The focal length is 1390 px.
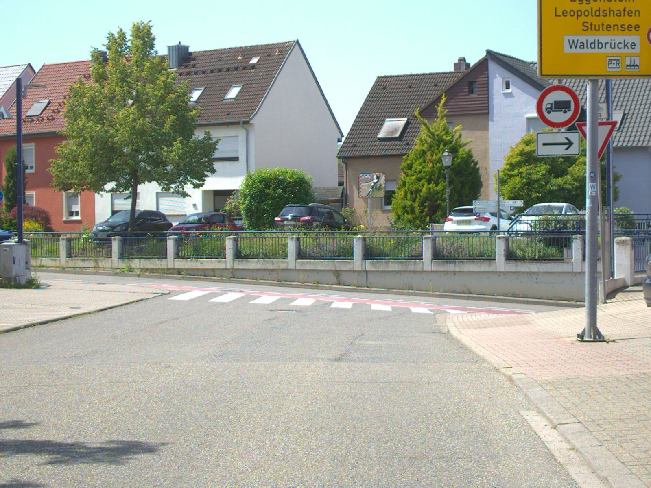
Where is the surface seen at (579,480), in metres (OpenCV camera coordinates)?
(1.52, 1.41, 8.35)

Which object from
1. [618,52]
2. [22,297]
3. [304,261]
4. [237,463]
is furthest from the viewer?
[304,261]

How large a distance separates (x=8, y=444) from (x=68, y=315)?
52.8ft

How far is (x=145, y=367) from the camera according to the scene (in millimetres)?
15165

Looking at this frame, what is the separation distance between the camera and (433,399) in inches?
476

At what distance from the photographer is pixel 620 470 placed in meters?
8.41

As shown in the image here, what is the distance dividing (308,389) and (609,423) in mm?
3319

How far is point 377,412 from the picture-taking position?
11.1 metres

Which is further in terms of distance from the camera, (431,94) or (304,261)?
(431,94)

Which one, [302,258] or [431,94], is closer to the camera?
[302,258]

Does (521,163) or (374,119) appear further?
(374,119)

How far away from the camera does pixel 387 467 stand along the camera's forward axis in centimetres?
873

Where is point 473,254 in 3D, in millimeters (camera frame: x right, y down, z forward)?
(4986, 346, 46768)

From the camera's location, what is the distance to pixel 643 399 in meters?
11.6

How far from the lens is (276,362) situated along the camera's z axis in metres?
16.1

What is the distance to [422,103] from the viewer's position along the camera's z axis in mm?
72584

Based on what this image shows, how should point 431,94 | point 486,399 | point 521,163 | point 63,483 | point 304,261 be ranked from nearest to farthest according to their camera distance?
point 63,483
point 486,399
point 304,261
point 521,163
point 431,94

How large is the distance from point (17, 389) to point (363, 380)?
332 cm

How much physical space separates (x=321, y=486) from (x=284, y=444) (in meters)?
1.42

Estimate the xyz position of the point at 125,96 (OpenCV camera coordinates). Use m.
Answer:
(-7.95, -5.84, 55.43)

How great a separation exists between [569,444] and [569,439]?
3.7 inches

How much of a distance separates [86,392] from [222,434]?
3.01m

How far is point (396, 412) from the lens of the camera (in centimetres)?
1125
